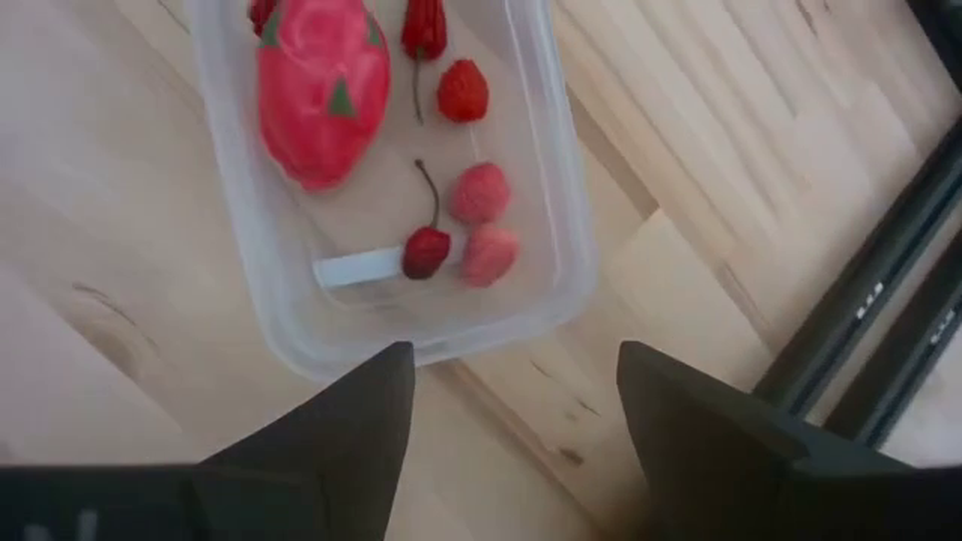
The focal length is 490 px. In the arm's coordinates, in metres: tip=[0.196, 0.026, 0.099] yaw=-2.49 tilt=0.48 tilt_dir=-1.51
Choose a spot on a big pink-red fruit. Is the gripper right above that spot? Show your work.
Big pink-red fruit: at (322, 83)
Going straight down, the gripper lands at: (428, 323)
Error right in the image ≈ -0.046 m
Error up in the image ≈ 0.085 m
Image right, in the arm's axes = (cos(yaw), sin(yaw)) = (cos(-2.49), sin(-2.49)) = (-0.795, -0.606)
Image up, in the arm's axes = (-sin(yaw), cos(yaw)) = (0.606, -0.795)
Move = error right × image right + error up × image up = -0.046 × (-0.795, -0.606) + 0.085 × (0.606, -0.795) = (0.088, -0.040) m
Goal = tip + move = (0.196, 0.026) + (0.088, -0.040) = (0.284, -0.014) m
Distance to move = √(0.088² + (-0.040)²) = 0.097 m
Lined up (within 0.02 m)? 0.097 ≥ 0.02, so no
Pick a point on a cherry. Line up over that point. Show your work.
Cherry: at (429, 250)
Going straight down, the gripper lands at: (428, 323)
Error right in the image ≈ -0.003 m
Error up in the image ≈ 0.032 m
Image right, in the arm's axes = (cos(yaw), sin(yaw)) = (cos(-2.49), sin(-2.49)) = (-0.795, -0.606)
Image up, in the arm's axes = (-sin(yaw), cos(yaw)) = (0.606, -0.795)
Move = error right × image right + error up × image up = -0.003 × (-0.795, -0.606) + 0.032 × (0.606, -0.795) = (0.022, -0.024) m
Goal = tip + move = (0.196, 0.026) + (0.022, -0.024) = (0.218, 0.002) m
Distance to move = √(0.022² + (-0.024)²) = 0.033 m
Lined up before the move (within 0.02 m)? 0.033 ≥ 0.02, so no
